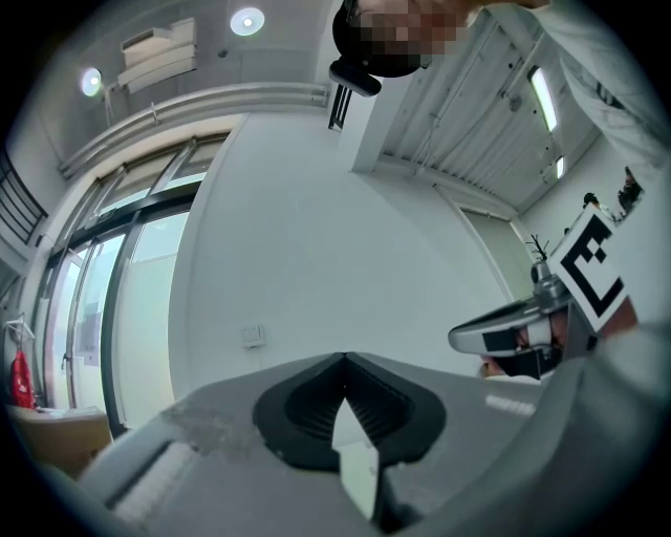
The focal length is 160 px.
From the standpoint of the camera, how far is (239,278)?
2.031 feet

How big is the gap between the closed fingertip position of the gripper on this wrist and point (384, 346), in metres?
0.614

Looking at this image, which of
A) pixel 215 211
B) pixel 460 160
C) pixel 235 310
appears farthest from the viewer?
pixel 460 160

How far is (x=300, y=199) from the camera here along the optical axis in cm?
91.2

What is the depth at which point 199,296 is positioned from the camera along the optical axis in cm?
53.6

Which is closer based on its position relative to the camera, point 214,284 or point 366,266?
point 214,284

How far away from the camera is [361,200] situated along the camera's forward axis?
104.4 cm

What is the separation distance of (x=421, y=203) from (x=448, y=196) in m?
0.591

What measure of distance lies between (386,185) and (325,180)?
549 millimetres

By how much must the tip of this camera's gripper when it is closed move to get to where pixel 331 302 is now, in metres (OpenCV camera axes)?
(-0.044, 0.075, 0.564)

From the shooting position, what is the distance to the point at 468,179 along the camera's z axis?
1811mm

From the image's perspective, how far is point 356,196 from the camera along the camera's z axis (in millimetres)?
1054

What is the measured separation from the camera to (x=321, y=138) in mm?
1475

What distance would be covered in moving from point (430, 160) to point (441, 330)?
6.047 feet

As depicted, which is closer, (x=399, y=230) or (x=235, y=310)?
(x=235, y=310)

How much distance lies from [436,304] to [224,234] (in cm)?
119.6

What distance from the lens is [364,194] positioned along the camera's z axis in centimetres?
109.2

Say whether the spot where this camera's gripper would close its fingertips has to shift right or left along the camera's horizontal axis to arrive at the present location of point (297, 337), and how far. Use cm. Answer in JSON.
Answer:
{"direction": "left", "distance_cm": 17.4}

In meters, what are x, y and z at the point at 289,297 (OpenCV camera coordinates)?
(-0.210, 0.103, 0.641)

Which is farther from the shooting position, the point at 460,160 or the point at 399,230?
the point at 460,160

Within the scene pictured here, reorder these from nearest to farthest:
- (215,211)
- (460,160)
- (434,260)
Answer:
(215,211)
(434,260)
(460,160)

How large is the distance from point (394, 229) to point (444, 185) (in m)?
1.370

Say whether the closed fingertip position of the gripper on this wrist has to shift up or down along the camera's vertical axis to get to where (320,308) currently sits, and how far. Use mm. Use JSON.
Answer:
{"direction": "down", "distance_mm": 98}

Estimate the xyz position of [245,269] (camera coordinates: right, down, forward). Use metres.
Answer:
(-0.421, -0.017, 0.645)

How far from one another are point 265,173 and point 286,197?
0.337 m

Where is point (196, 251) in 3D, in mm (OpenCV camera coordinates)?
(-698, -106, 610)

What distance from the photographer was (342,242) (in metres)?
0.833
